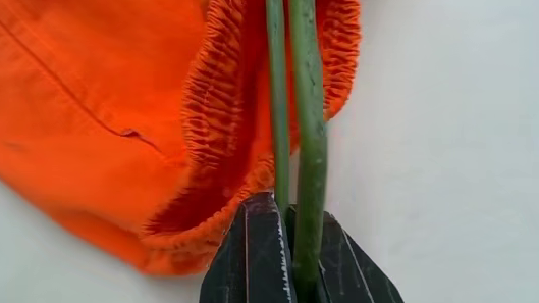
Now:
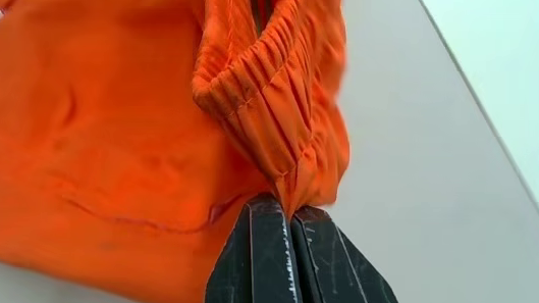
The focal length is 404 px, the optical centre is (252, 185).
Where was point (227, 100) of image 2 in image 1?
moved
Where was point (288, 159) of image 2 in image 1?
moved
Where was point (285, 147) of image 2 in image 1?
moved
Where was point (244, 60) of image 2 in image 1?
moved
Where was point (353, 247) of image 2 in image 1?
on the gripper
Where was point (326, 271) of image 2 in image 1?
on the gripper
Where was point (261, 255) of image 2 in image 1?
on the gripper
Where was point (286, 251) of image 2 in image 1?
on the gripper
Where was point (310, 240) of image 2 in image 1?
on the gripper
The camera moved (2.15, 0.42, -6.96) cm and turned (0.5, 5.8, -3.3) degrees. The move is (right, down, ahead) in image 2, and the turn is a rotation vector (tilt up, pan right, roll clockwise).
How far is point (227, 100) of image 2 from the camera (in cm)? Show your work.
Match in image 1: it moved, so can't triangulate
Estimated depth: about 7.7 cm
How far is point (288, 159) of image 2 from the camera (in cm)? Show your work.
Match in image 1: it moved, so can't triangulate
Estimated depth: about 8.3 cm
